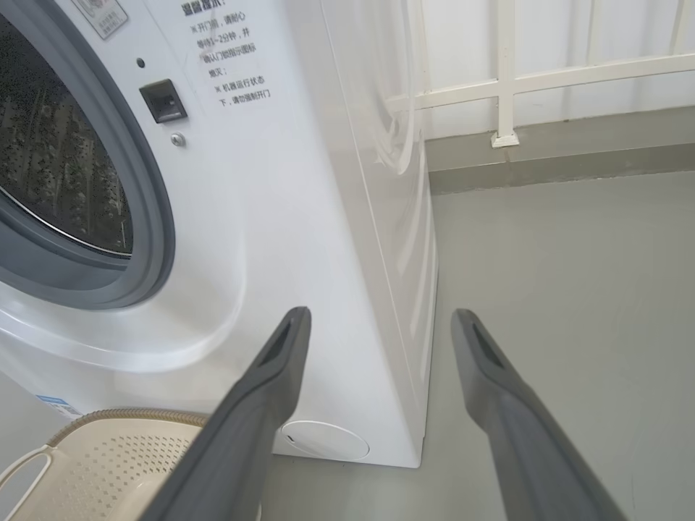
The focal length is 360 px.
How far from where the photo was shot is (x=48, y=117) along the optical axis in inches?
18.00

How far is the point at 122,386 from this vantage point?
441 millimetres

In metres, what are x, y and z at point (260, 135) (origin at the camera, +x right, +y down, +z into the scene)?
(-0.045, -0.065, 0.187)

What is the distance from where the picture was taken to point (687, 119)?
30.18 inches

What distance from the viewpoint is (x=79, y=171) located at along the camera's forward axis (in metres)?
0.487

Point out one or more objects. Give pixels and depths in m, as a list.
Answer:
- white railing [504,72]: 0.793 m

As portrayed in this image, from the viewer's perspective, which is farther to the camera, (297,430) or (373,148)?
(297,430)

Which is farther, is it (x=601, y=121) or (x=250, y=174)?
(x=601, y=121)

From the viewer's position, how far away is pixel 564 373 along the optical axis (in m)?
0.474

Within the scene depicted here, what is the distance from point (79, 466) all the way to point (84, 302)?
0.270 metres

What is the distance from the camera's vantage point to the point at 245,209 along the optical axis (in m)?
0.222

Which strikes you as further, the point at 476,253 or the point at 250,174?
the point at 476,253

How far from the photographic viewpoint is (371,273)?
0.249m

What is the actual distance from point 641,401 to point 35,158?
0.820 m

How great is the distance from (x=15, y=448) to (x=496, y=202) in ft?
3.645

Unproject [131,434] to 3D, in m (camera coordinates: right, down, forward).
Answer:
(-0.290, 0.235, 0.483)

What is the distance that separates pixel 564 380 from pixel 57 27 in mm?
612

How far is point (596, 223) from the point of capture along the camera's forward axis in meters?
0.683
